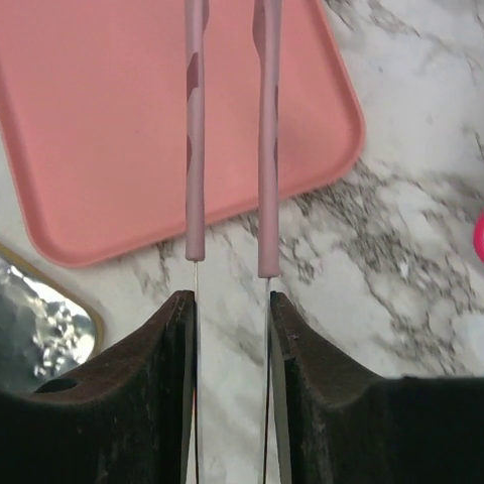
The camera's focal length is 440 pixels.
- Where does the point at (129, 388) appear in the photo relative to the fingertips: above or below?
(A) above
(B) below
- B
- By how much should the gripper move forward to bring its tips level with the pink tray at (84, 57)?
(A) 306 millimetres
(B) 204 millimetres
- B
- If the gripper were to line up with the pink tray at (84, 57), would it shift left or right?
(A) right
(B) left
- B
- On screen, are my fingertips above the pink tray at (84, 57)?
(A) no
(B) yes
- A
